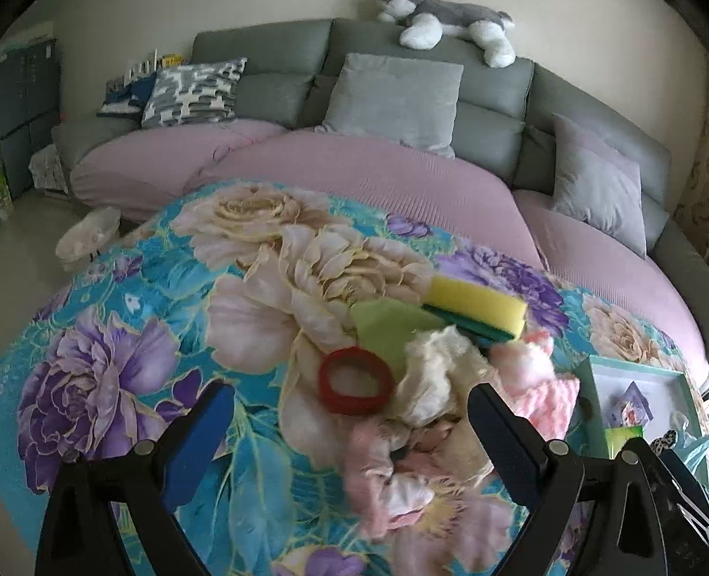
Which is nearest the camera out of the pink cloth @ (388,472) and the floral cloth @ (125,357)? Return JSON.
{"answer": "pink cloth"}
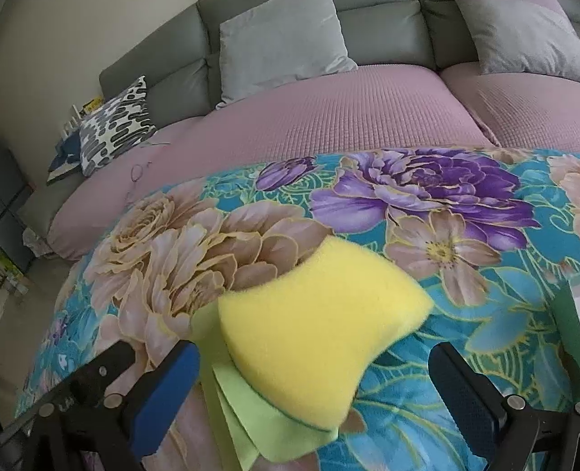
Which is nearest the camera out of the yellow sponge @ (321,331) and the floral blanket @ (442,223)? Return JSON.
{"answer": "yellow sponge"}
